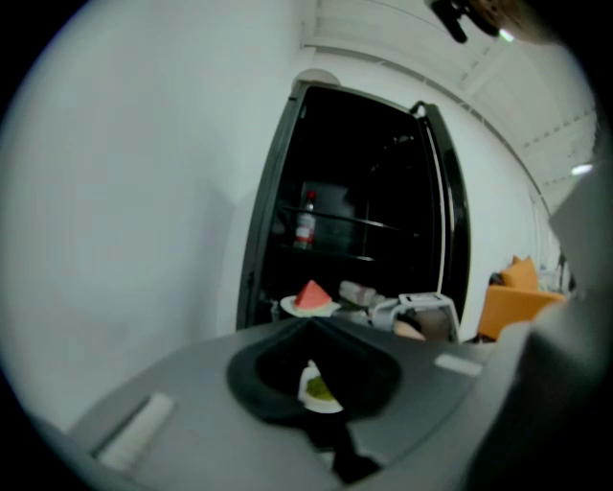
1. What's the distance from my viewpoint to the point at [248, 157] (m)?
0.625 m
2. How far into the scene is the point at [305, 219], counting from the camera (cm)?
48.0 cm
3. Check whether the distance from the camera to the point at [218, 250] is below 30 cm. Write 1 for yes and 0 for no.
0
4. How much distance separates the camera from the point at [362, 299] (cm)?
39.2 cm
